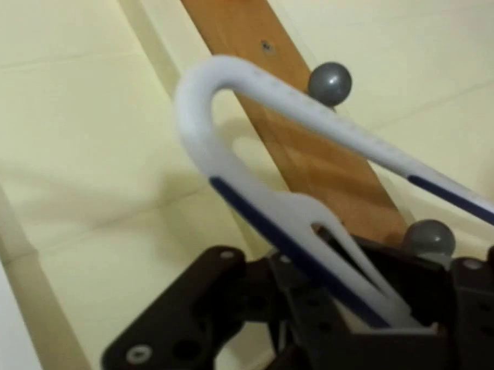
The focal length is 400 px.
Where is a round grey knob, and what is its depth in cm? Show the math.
Position in the image: (330, 78)
Endpoints: (311, 73), (349, 92)
Span in the image = √((349 − 311)² + (92 − 73)²) = 42 px
Physical span ≈ 1.9 cm
Depth = focal length × physical span / span in the image = 400 × 1.9 / 42 = 18.1 cm
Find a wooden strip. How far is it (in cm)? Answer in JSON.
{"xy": [326, 173], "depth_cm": 19.2}
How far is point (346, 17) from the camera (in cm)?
32.7
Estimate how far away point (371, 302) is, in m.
0.116
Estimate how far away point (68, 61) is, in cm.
19.7
